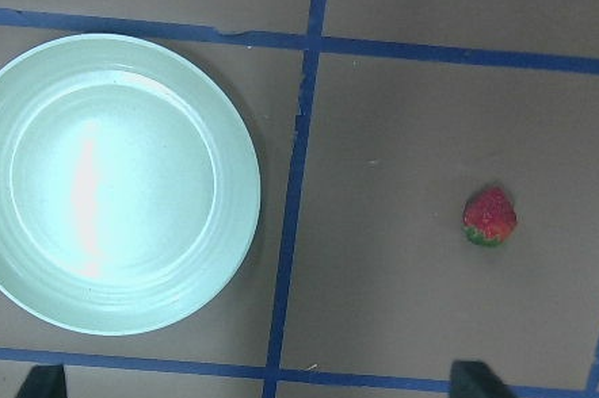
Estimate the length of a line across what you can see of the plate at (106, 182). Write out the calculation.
Actual span ≈ 19.6 cm
Edge pixels: (106, 34), (106, 333)
Span in pixels = 333 − 34 = 299 px
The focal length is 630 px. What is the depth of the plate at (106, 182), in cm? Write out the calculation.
Depth = focal length × actual span ÷ span in pixels = 630 × 19.6 ÷ 299 = 41.3 cm
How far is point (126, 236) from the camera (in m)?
0.432
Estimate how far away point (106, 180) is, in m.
0.422
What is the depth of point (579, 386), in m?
0.469
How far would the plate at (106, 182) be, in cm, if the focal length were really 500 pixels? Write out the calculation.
Depth = focal length × actual span ÷ span in pixels = 500 × 19.6 ÷ 299 = 32.8 cm
